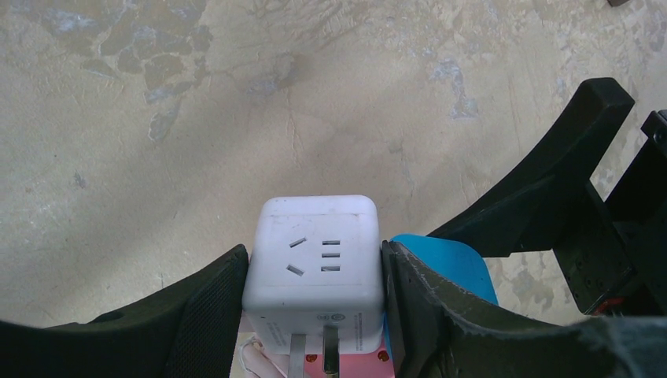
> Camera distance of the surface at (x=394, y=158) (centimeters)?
27.9 cm
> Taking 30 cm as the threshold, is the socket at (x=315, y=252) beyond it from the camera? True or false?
false
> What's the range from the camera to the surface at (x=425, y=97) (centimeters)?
29.0 cm
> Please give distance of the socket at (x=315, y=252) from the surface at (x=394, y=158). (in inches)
6.3 in
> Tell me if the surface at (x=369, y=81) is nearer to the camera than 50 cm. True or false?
true
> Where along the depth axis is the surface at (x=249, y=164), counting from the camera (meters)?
0.250 m
